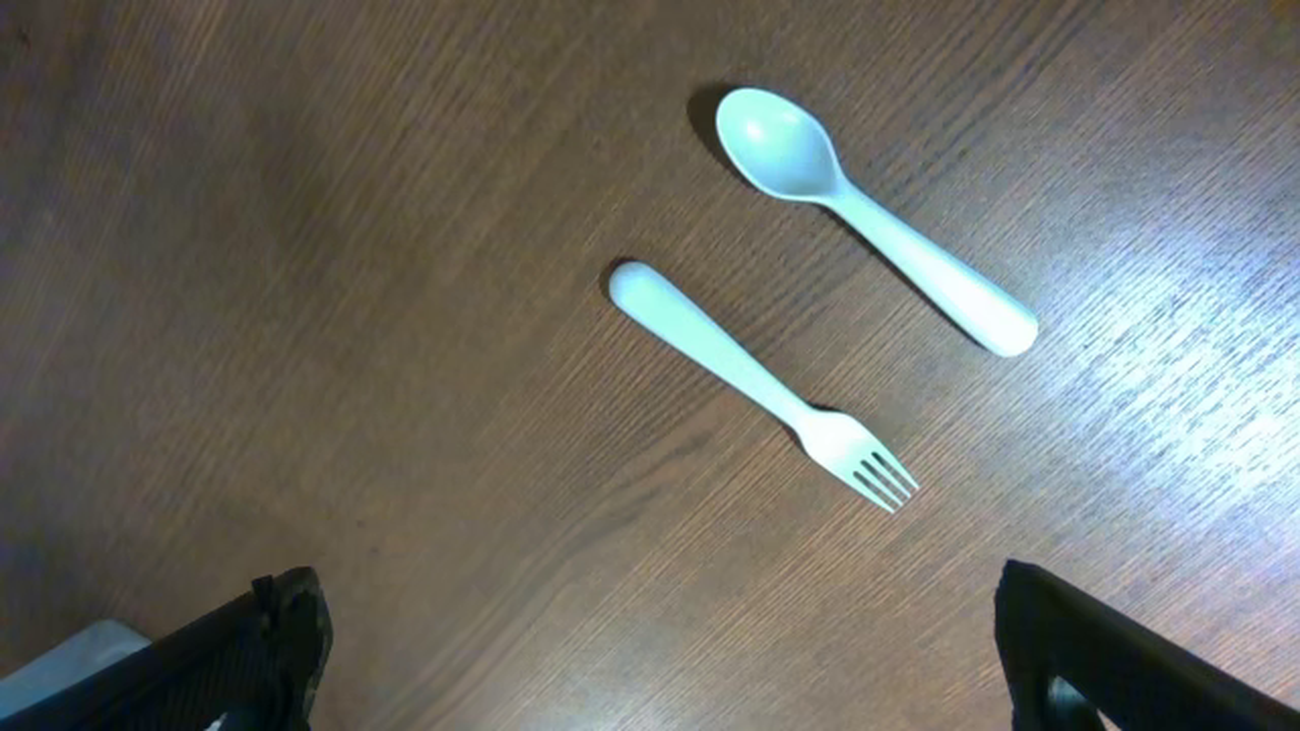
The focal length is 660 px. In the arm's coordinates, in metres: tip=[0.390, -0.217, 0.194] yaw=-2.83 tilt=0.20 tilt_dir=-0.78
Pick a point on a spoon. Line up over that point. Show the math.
Spoon: pixel (774, 135)
Spot straight below the gripper: (690, 332)
Offset right in the image: about 0.031 m
Offset up in the image: about 0.080 m
Image right, in the arm's axes = (cos(yaw), sin(yaw)) = (cos(-2.83), sin(-2.83)) = (-0.952, -0.307)
Image up, in the arm's axes = (-sin(yaw), cos(yaw)) = (0.307, -0.952)
Move = offset right * image right + offset up * image up = 0.031 * (-0.952, -0.307) + 0.080 * (0.307, -0.952) = (-0.005, -0.086) m
Target = tip + move = (0.390, -0.217) + (-0.005, -0.086) = (0.385, -0.303) m
Length of the move = sqrt((-0.005)^2 + (-0.086)^2) = 0.086 m
Lined up to begin with (within 0.02 m)? 0.086 >= 0.02, so no
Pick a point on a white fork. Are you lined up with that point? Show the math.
White fork: pixel (837, 439)
Spot straight below the gripper: (690, 332)
Offset right in the image: about 0.066 m
Offset up in the image: about -0.047 m
Image right, in the arm's axes = (cos(yaw), sin(yaw)) = (cos(-2.83), sin(-2.83)) = (-0.952, -0.307)
Image up, in the arm's axes = (-sin(yaw), cos(yaw)) = (0.307, -0.952)
Move = offset right * image right + offset up * image up = 0.066 * (-0.952, -0.307) + (-0.047) * (0.307, -0.952) = (-0.077, 0.024) m
Target = tip + move = (0.390, -0.217) + (-0.077, 0.024) = (0.313, -0.193) m
Length of the move = sqrt((-0.077)^2 + 0.024^2) = 0.081 m
Lined up (within 0.02 m)? 0.081 >= 0.02, so no
